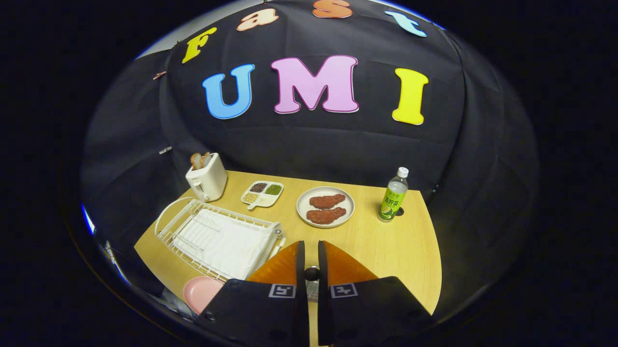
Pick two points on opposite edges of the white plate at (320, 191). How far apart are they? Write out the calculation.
Physical span ~ 19.5 cm
Opposite edges: (296, 207), (354, 207)
Span in the image = 354 - 296 = 58 px
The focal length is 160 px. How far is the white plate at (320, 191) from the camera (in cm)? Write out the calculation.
Distance = focal length * physical span / span in the image = 160 * 19.5 / 58 = 53.8 cm
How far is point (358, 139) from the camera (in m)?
0.640
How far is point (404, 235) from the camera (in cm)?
39.7
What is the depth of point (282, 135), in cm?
68.6
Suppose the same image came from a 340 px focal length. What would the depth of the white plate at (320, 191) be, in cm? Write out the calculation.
Distance = focal length * physical span / span in the image = 340 * 19.5 / 58 = 114.3 cm
